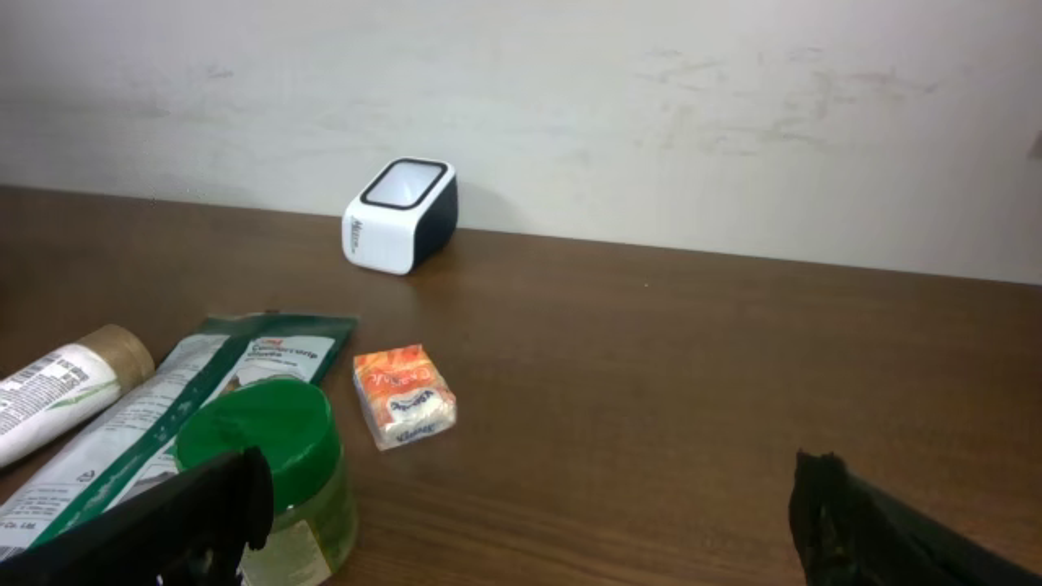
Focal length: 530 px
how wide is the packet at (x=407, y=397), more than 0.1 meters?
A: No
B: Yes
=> A: No
